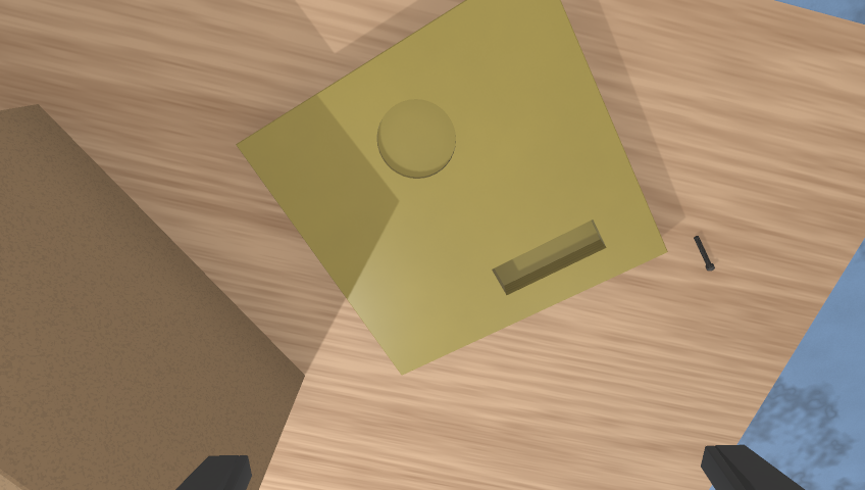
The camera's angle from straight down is 23°.
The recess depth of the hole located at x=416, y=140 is 0.3 cm.
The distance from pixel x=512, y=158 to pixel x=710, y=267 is 13.9 cm.
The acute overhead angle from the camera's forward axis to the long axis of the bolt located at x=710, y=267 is 35°.
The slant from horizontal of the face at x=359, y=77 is 0°.
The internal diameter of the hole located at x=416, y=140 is 4.0 cm.
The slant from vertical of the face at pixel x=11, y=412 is 0°.
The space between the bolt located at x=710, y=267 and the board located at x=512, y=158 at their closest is 2.0 cm.
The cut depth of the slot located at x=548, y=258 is 1.2 cm.
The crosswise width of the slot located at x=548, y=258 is 1.9 cm.
